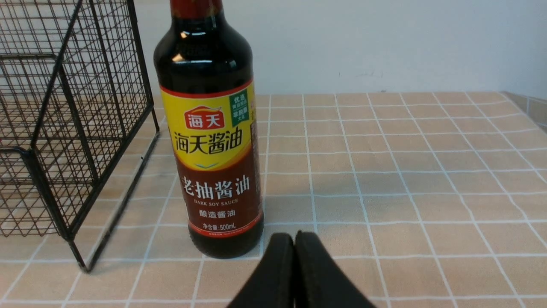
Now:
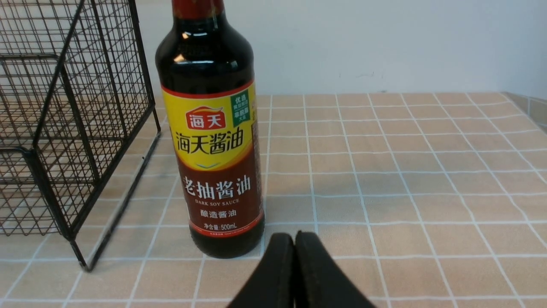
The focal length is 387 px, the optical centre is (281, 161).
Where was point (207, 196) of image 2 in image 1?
[205, 196]
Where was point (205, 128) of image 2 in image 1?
[204, 128]
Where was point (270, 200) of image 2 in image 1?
[269, 200]
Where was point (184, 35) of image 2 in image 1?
[183, 34]
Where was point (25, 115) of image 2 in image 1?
[23, 115]
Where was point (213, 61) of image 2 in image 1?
[211, 61]
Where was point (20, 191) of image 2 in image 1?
[19, 192]
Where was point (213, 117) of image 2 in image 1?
[211, 117]
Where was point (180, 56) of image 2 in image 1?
[178, 56]
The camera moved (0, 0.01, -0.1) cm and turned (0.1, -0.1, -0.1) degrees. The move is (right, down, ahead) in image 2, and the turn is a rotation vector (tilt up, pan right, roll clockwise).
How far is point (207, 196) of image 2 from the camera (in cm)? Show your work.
In image 1: (205, 196)
Lens distortion: small
Without the rotation = (205, 196) rotated by (-0.1, 0.1, 0.1) degrees = (206, 197)
Parallax in x = 206 - 207 = -1 px, too small to triangulate
Depth ≈ 29.6 cm
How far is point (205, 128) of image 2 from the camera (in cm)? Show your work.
In image 1: (204, 128)
Lens distortion: small
Without the rotation = (204, 128) rotated by (-0.1, 0.1, 0.1) degrees = (205, 129)
Parallax in y = 129 - 128 = 1 px, too small to triangulate
Depth ≈ 26.0 cm
